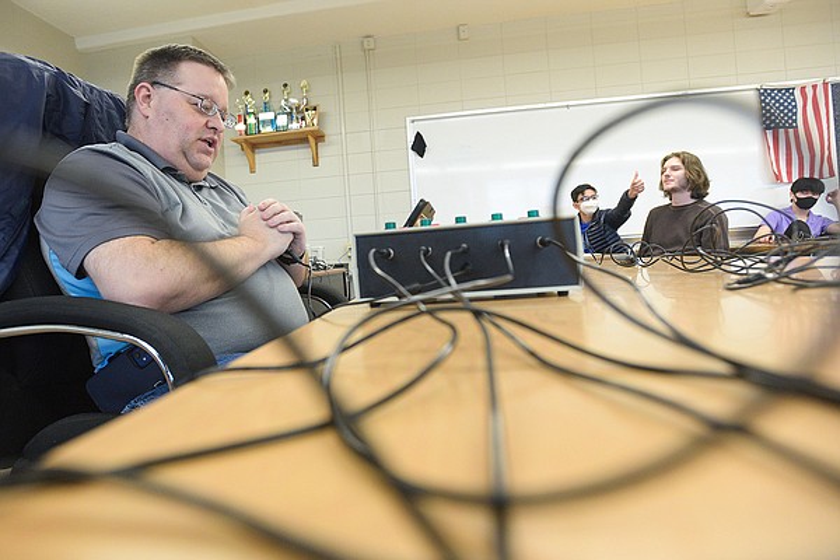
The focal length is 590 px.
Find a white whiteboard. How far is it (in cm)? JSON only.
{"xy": [608, 163], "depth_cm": 425.4}
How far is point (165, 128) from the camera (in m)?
1.58
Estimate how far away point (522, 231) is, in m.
1.03
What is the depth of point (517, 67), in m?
4.38
